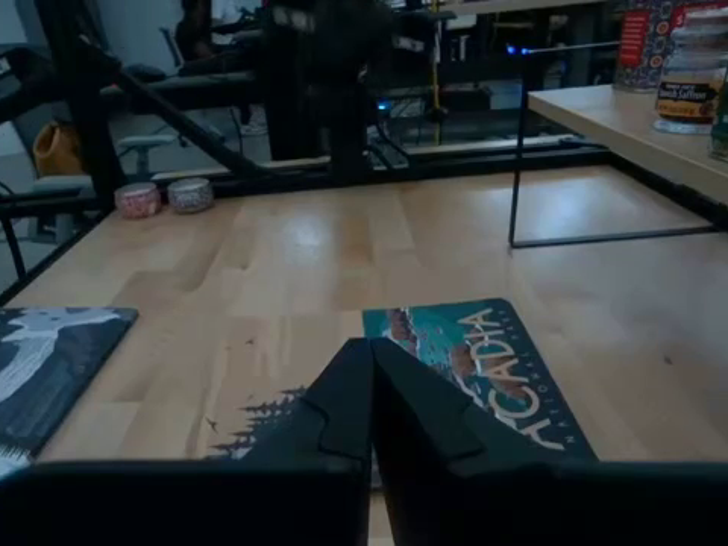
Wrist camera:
Judging by eye, the surface at (411, 396) is 77 mm from the camera.
Measured from the camera, the surface at (460, 343) is 354 mm away.
Looking at the surface at (624, 34) and the surface at (605, 431), what sits nearer the lens is the surface at (605, 431).
Relative to the camera, the surface at (696, 278) sits at a depth of 442 mm.
The surface at (504, 346) has a depth from the camera of 348 mm.
The distance separating the surface at (696, 278) and the surface at (624, 34) is roughly 212 mm.
